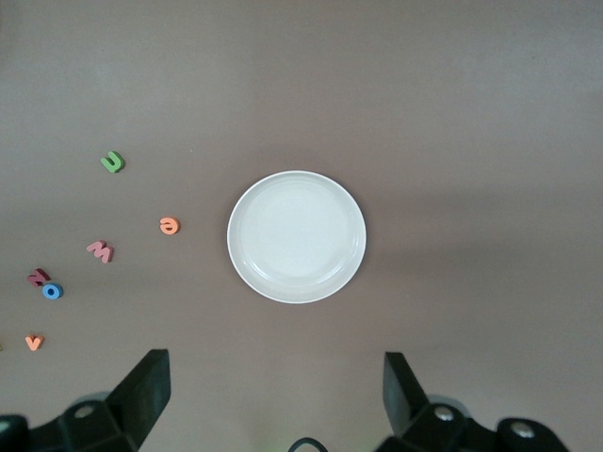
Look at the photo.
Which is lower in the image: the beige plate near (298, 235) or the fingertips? the fingertips
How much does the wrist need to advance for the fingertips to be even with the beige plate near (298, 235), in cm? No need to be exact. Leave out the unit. 38
